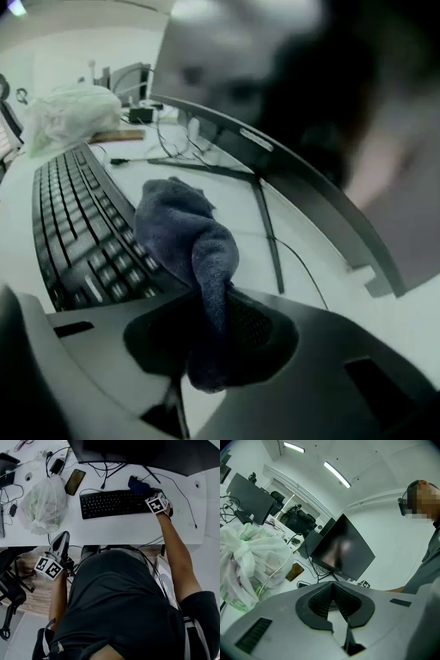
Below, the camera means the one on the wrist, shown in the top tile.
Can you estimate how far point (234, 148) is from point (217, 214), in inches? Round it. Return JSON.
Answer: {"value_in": 8}
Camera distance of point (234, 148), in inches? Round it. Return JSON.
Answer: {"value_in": 12}
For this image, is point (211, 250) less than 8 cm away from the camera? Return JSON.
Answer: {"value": false}
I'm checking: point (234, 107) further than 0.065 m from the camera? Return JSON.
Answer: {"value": true}
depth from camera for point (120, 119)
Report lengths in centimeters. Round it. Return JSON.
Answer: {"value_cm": 27}
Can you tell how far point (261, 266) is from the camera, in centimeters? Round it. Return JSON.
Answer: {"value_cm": 16}
